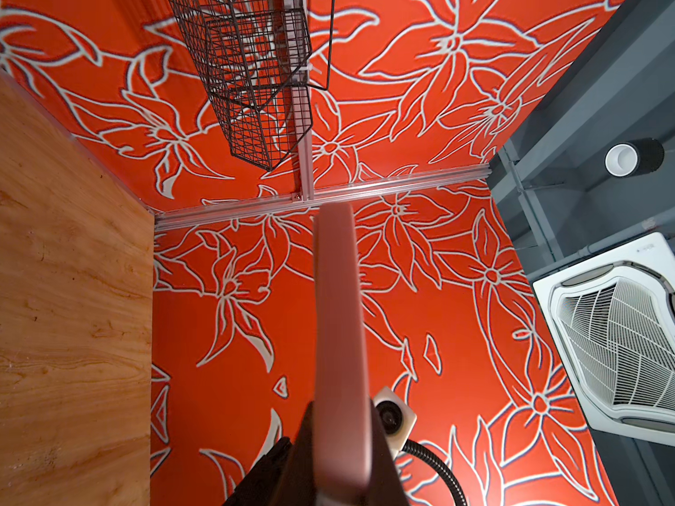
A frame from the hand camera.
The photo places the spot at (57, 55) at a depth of 40.2 centimeters.
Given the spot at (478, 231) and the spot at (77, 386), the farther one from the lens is the spot at (478, 231).
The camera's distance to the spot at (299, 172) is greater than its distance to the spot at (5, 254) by 40.0 centimeters.
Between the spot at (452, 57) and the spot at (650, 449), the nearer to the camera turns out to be the spot at (452, 57).
